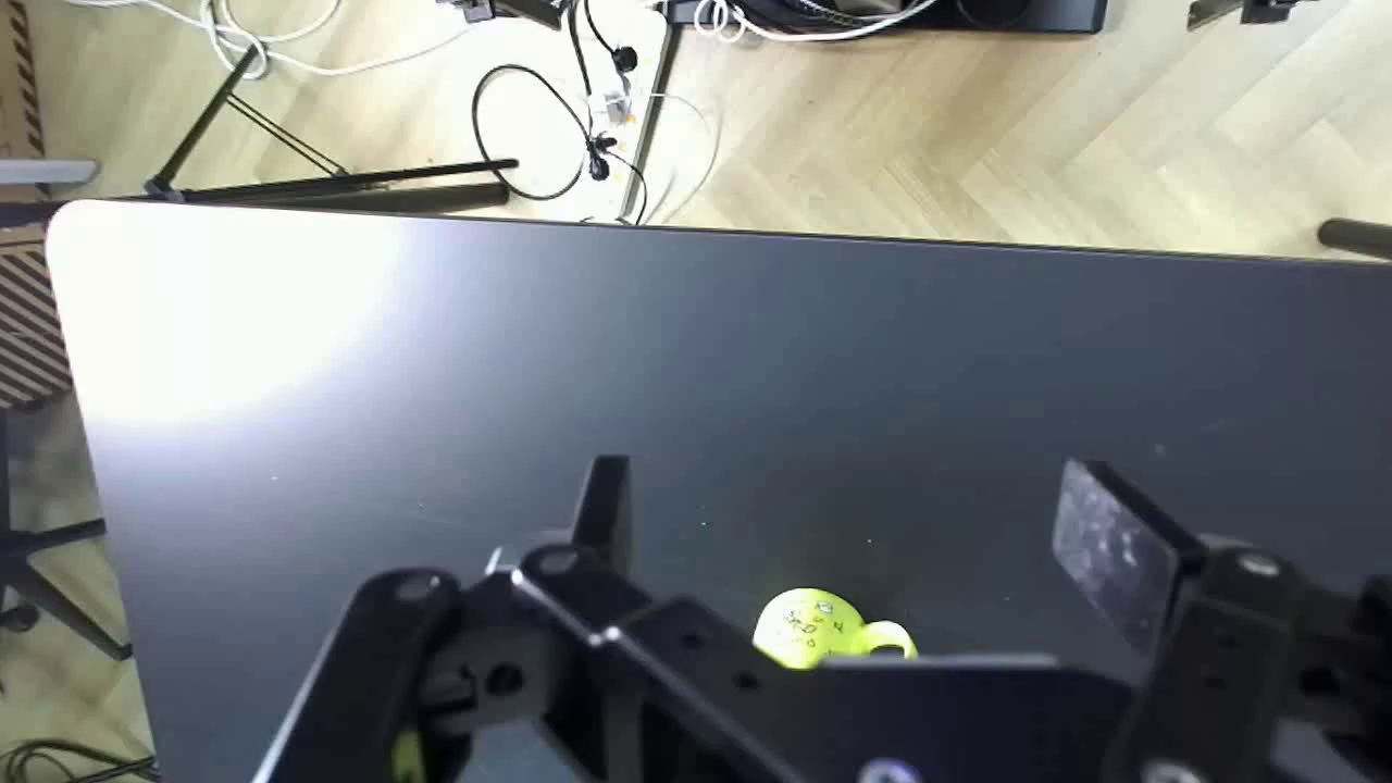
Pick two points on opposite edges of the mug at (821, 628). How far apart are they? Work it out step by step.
Physical span ≈ 10.4 cm
Edges: (755, 628), (905, 628)
Span in the image = 905 - 755 = 150 px
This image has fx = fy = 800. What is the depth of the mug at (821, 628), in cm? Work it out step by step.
Distance from the camera = focal length * physical span / span in the image = 800 * 10.4 / 150 = 55.5 cm
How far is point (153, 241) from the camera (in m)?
0.637
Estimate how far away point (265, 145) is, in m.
1.574
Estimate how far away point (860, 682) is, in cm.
9.1
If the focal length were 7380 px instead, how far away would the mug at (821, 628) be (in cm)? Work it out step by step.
Distance from the camera = focal length * physical span / span in the image = 7380 * 10.4 / 150 = 511.7 cm
